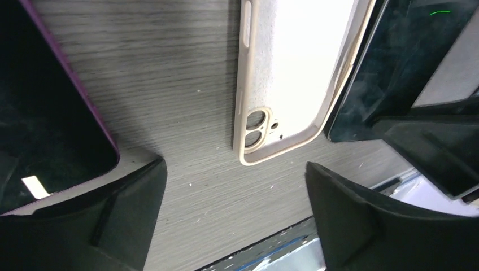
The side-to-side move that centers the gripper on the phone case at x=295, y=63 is 36 mm to the right.
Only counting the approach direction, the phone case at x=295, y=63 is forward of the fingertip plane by 44 mm.
